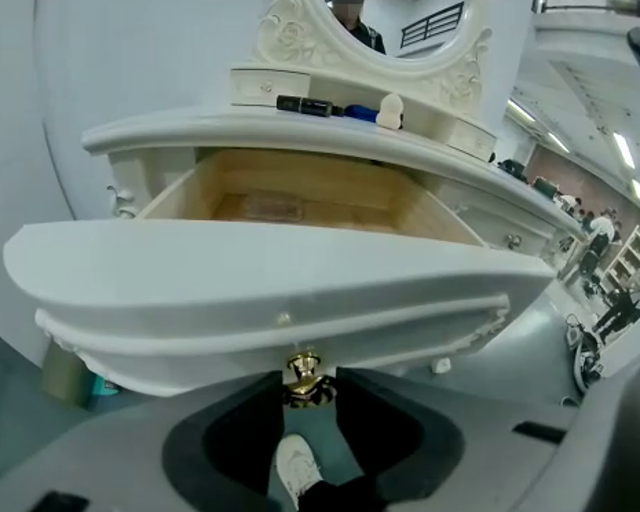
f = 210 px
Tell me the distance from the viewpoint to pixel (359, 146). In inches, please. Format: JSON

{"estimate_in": 8.3}

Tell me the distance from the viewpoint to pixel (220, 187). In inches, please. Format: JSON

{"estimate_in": 11.7}

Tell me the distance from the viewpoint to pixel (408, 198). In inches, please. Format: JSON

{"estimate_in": 12.2}

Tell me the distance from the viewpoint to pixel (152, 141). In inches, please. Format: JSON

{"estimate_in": 6.8}

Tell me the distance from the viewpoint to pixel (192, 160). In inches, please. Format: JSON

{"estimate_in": 9.3}

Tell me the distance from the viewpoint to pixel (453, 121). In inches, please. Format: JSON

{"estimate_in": 17.9}

